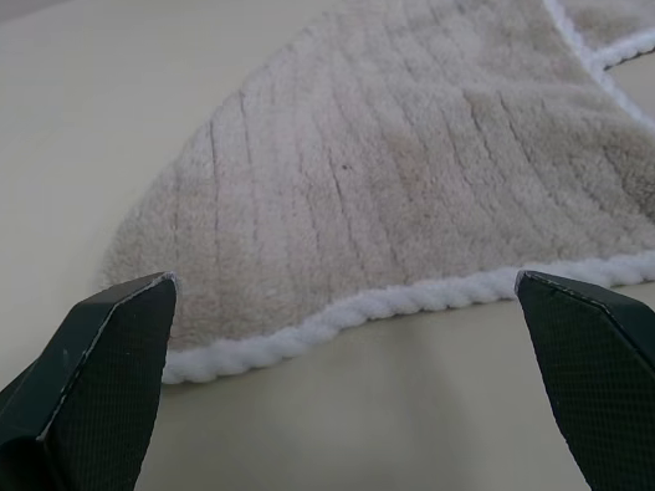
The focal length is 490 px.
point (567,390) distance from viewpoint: 9 cm
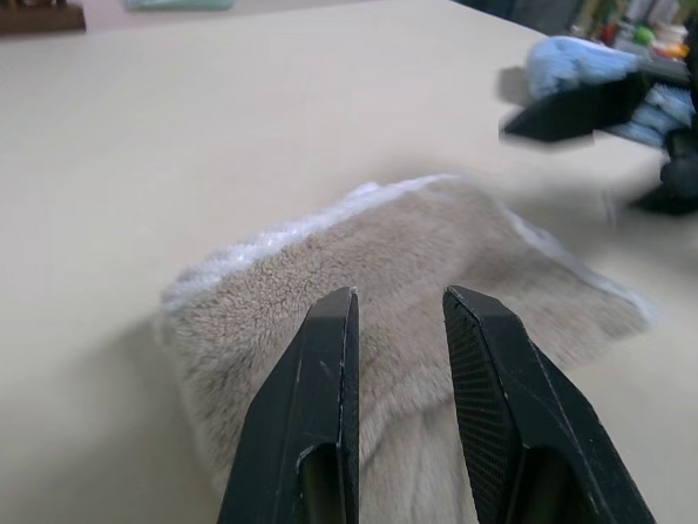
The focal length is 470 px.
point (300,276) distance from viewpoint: 14 cm
